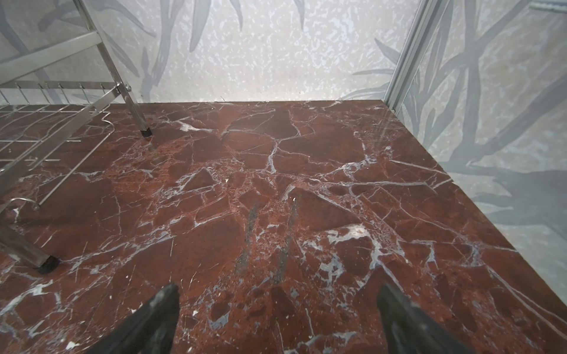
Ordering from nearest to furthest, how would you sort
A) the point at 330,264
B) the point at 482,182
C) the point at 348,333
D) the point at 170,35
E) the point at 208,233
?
the point at 348,333, the point at 330,264, the point at 208,233, the point at 482,182, the point at 170,35

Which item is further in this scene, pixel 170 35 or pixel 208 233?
pixel 170 35

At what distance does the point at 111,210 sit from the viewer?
0.844 ft

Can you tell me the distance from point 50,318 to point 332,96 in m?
0.57

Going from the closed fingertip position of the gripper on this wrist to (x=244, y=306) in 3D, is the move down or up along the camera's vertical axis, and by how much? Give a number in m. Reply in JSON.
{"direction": "down", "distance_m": 0.062}

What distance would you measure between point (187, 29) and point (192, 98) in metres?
0.13

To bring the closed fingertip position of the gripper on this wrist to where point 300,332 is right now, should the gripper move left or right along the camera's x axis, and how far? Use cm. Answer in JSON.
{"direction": "right", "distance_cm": 2.2}

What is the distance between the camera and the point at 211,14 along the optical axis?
1.284 ft

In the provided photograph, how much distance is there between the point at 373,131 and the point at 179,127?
1.246ft

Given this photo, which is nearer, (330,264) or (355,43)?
(330,264)

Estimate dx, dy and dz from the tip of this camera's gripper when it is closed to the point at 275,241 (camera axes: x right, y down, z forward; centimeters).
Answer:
(0.0, 1.8, 13.7)

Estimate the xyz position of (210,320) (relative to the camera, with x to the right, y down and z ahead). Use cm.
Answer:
(-5.9, 12.0, 17.9)

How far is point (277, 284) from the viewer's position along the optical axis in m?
0.20

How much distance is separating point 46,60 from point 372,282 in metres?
0.40

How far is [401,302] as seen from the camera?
7.7cm

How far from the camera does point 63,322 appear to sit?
0.579 ft

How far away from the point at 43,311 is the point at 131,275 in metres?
0.07

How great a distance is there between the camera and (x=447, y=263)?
0.22 m

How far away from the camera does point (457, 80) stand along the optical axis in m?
0.35

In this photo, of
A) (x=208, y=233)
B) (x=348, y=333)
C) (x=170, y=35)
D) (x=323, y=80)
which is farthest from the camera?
(x=323, y=80)

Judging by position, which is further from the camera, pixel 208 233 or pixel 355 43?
pixel 355 43

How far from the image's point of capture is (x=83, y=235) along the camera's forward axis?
0.763ft

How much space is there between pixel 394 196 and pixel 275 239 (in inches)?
7.10

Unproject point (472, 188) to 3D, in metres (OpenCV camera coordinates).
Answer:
(0.319, 0.014, 0.324)

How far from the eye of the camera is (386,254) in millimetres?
224

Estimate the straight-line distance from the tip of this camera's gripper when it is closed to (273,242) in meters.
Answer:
0.14

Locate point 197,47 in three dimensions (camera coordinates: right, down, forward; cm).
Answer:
(-16.7, -26.2, 42.5)
